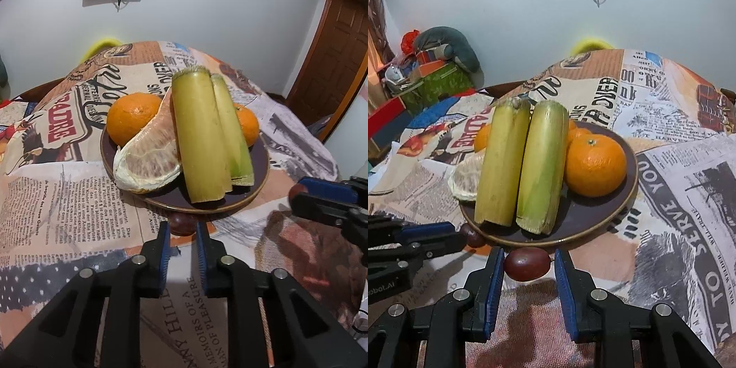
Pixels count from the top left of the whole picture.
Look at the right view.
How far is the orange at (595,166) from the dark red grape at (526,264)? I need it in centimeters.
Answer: 10.1 centimeters
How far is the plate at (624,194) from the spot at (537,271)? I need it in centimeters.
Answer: 10.8 centimeters
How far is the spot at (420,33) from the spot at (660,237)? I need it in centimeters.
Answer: 213.7 centimeters
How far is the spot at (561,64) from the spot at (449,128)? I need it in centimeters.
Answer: 37.3 centimeters
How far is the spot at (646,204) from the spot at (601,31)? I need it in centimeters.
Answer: 133.4 centimeters
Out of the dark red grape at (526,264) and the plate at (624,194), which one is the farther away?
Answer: The plate
